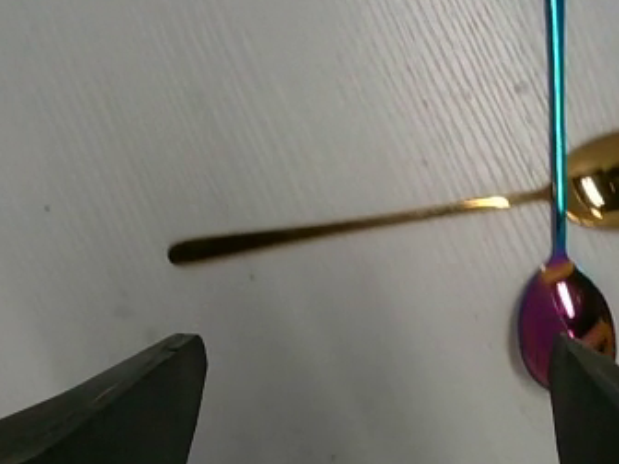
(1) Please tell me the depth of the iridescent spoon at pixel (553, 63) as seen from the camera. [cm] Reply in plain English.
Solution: Roughly 28.6 centimeters from the viewpoint.
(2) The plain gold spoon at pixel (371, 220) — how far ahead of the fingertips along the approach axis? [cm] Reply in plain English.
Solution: Around 12.0 centimeters forward.
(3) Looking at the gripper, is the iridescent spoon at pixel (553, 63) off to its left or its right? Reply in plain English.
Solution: Hmm, right.
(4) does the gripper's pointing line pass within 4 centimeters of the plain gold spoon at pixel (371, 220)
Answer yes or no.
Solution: no
